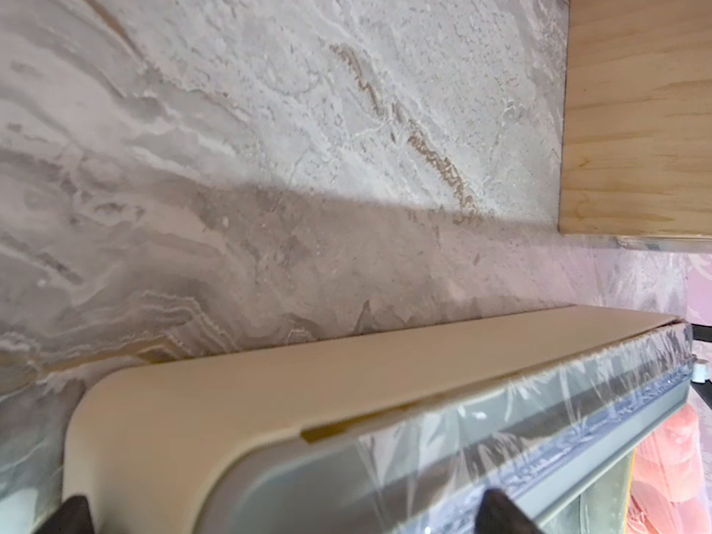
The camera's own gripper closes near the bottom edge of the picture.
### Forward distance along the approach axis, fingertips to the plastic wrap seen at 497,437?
3.8 cm

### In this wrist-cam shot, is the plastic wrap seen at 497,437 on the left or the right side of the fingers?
right

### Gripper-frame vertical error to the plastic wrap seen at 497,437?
down: 2.3 cm

